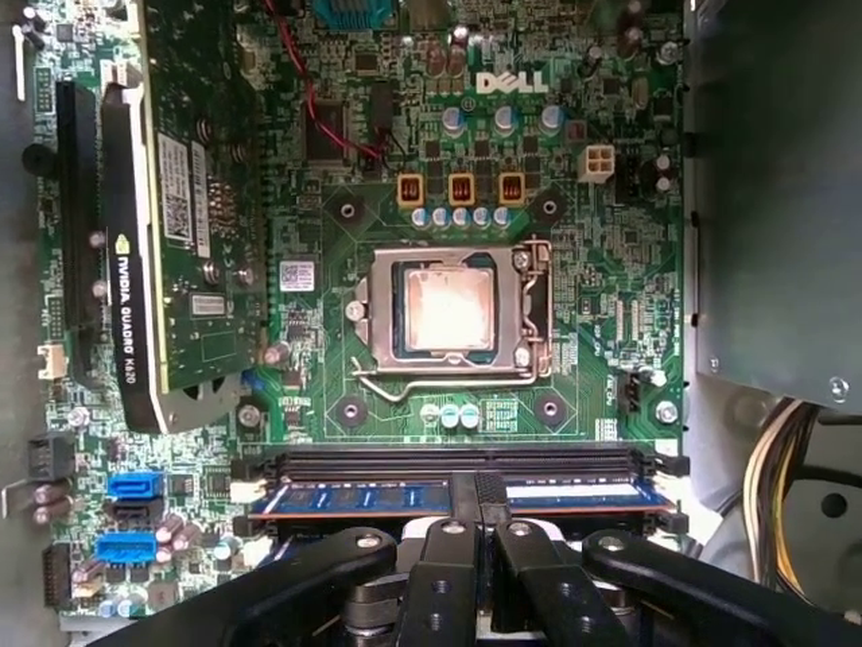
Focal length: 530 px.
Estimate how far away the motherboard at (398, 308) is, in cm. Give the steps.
Real size ≈ 24.2 cm
Opposite edges: (43, 308), (680, 308)
Apparent size = 680 - 43 = 637 px
Depth = focal length · real size / apparent size = 530 · 24.2 / 637 = 20.1 cm
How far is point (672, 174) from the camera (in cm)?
19.5
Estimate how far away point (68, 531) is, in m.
0.206
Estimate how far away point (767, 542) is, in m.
0.201
